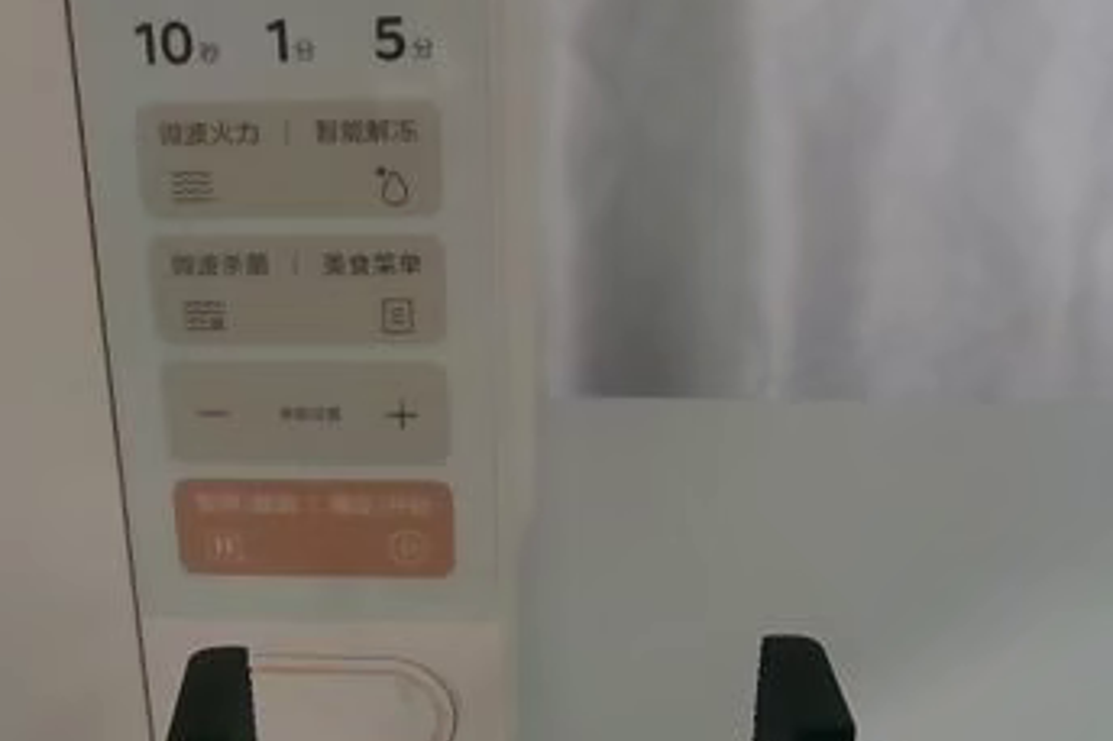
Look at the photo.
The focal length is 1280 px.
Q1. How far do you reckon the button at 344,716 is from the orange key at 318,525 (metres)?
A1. 0.049 metres

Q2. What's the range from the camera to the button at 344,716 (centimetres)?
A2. 28.4 centimetres

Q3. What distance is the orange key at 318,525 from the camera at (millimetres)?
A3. 269 millimetres

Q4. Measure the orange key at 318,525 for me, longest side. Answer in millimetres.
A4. 59 millimetres

